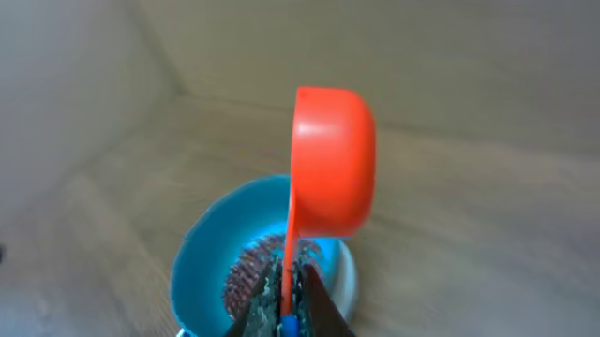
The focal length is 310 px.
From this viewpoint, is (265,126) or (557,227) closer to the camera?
(557,227)

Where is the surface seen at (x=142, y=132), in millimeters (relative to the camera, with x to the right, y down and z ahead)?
(-454, -101, 891)

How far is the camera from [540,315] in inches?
9.64

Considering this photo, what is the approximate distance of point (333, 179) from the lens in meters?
0.096

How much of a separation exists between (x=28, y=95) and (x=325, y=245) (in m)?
0.854

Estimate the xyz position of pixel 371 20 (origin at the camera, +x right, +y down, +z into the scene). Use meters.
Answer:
(0.092, -0.182, 0.376)

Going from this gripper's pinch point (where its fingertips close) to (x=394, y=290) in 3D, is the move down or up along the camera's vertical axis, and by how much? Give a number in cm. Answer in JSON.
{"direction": "down", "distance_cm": 8.9}

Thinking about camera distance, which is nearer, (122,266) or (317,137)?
(317,137)

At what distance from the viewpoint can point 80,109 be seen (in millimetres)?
825

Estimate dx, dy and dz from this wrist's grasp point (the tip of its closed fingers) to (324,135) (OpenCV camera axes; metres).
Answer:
(0.009, -0.045, 0.003)

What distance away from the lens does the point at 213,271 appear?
1.081ft

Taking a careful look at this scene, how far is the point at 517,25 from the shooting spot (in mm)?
284

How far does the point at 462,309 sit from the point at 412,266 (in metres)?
0.058

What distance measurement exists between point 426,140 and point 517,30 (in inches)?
6.92

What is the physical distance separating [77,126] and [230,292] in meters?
0.781

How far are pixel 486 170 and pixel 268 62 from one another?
0.404 meters

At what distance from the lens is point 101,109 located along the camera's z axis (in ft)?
2.818

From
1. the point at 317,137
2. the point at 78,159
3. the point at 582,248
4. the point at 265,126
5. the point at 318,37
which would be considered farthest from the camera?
the point at 78,159

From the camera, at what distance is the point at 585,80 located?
0.281 m

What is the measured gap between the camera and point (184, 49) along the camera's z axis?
76.3 centimetres

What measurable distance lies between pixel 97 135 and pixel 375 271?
88.0cm

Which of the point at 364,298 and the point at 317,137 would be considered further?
the point at 364,298

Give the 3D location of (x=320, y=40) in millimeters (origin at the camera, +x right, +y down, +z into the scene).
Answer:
(34, -188, 453)

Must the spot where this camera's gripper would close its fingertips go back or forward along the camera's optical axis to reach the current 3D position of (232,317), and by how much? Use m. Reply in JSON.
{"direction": "forward", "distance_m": 0.203}

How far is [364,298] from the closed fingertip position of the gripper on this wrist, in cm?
24.5

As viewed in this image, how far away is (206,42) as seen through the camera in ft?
2.192

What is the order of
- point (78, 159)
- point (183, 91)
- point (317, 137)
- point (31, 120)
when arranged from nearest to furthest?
point (317, 137) → point (31, 120) → point (78, 159) → point (183, 91)
